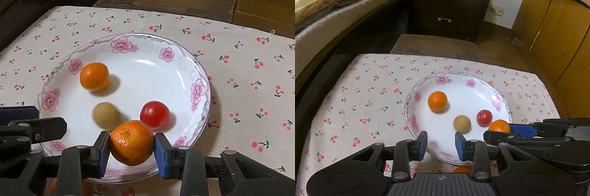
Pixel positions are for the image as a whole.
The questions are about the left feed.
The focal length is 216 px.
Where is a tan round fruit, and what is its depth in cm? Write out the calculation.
Pixel: (106, 115)
Edges: (97, 125), (116, 107)
Apparent size = √((116 - 97)² + (125 - 107)²) = 26 px
Physical size ≈ 2.7 cm
Depth = focal length · physical size / apparent size = 216 · 2.7 / 26 = 22.4 cm
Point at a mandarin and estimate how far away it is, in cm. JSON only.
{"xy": [132, 143], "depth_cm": 13.4}
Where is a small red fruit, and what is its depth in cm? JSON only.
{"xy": [154, 115], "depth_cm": 19.6}
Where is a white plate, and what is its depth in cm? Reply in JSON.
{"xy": [149, 40], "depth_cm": 26.3}
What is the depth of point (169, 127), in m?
0.208
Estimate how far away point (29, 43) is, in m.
0.361
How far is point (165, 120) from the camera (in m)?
0.196
